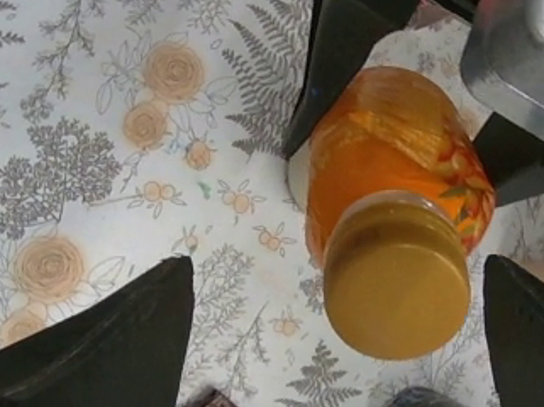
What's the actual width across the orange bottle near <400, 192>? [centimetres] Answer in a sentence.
The orange bottle near <400, 192> is roughly 5.9 cm across.
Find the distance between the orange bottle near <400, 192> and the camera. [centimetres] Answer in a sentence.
From the viewpoint of this photo, the orange bottle near <400, 192> is 19.7 cm away.
